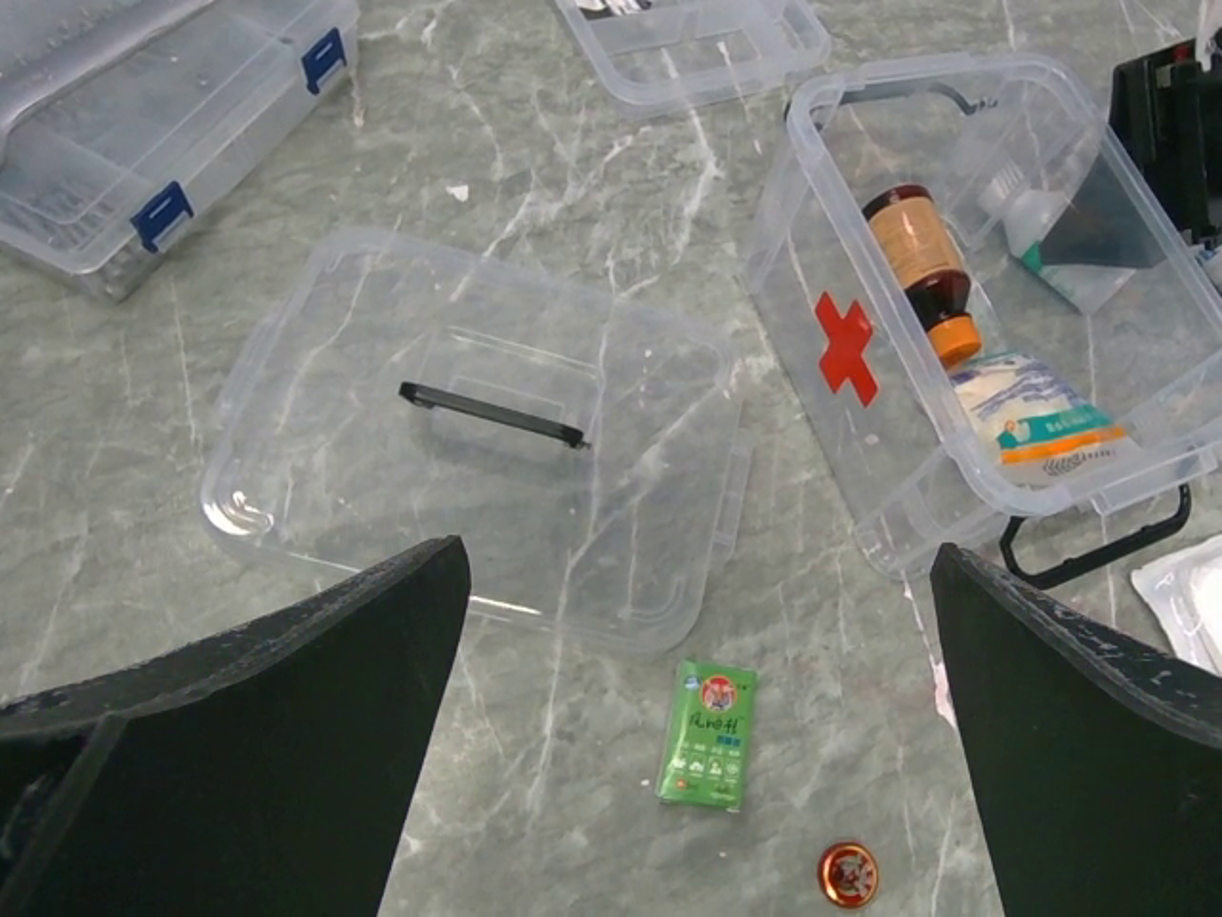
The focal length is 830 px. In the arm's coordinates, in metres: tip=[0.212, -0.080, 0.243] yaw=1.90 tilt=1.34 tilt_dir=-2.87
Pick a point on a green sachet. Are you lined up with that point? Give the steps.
Green sachet: pixel (709, 732)
Going straight down, the gripper lands at: (582, 728)
Gap right in the picture ≈ 0.052 m
Gap up in the picture ≈ -0.002 m
Picture right, in the arm's axes = (cos(yaw), sin(yaw)) = (cos(1.90), sin(1.90)) = (-0.323, 0.946)
Picture up, in the arm's axes = (-sin(yaw), cos(yaw)) = (-0.946, -0.323)
Move = gap right × picture right + gap up × picture up = 0.052 × (-0.323, 0.946) + (-0.002) × (-0.946, -0.323) = (-0.015, 0.050) m
Goal = tip + move = (0.212, -0.080) + (-0.015, 0.050) = (0.197, -0.030) m
Length of the move = √((-0.015)² + 0.050²) = 0.052 m
Lined up (within 0.02 m)? 0.052 ≥ 0.02, so no
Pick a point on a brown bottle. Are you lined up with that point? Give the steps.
Brown bottle: pixel (923, 258)
Going straight down, the gripper lands at: (582, 728)
Gap right in the picture ≈ 0.157 m
Gap up in the picture ≈ 0.245 m
Picture right, in the arm's axes = (cos(yaw), sin(yaw)) = (cos(1.90), sin(1.90)) = (-0.323, 0.946)
Picture up, in the arm's axes = (-sin(yaw), cos(yaw)) = (-0.946, -0.323)
Move = gap right × picture right + gap up × picture up = 0.157 × (-0.323, 0.946) + 0.245 × (-0.946, -0.323) = (-0.282, 0.069) m
Goal = tip + move = (0.212, -0.080) + (-0.282, 0.069) = (-0.070, -0.011) m
Length of the move = √((-0.282)² + 0.069²) = 0.290 m
Lined up (within 0.02 m)? 0.290 ≥ 0.02, so no
